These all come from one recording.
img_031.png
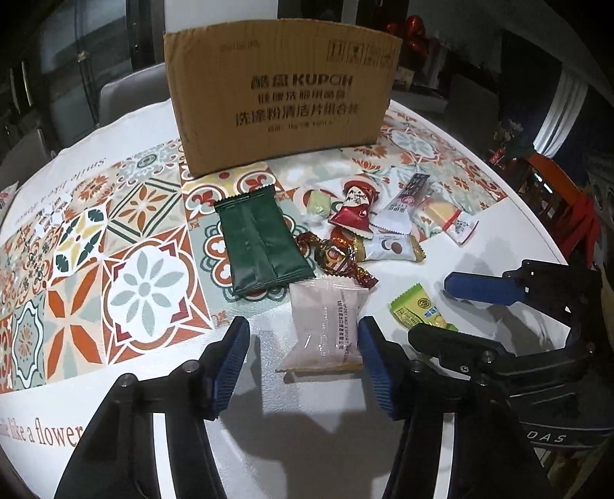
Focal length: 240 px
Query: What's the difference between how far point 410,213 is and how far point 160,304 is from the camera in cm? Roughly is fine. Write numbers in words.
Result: Four centimetres
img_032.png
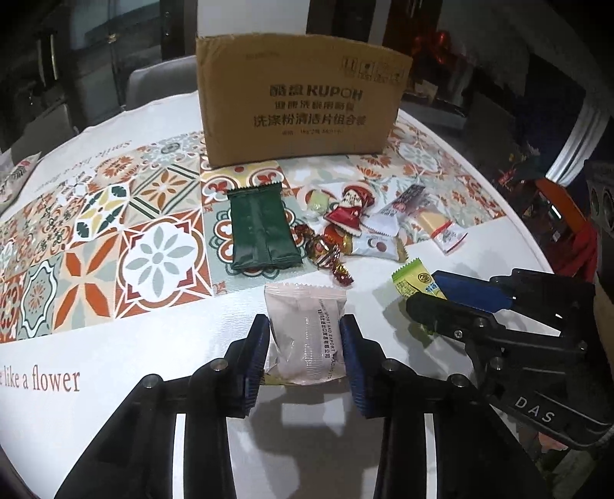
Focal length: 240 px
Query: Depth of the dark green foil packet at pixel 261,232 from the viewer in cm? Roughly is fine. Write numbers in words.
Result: Eighteen centimetres
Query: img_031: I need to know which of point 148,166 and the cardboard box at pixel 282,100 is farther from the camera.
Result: Point 148,166
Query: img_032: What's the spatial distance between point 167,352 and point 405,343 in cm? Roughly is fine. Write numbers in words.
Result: Seventeen centimetres
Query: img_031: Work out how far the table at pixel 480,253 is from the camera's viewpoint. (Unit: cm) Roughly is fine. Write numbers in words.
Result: Eighteen centimetres
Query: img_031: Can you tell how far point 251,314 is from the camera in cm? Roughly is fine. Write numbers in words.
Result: Fourteen centimetres
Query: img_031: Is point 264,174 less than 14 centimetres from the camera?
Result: No
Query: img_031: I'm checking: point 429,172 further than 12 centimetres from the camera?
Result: Yes
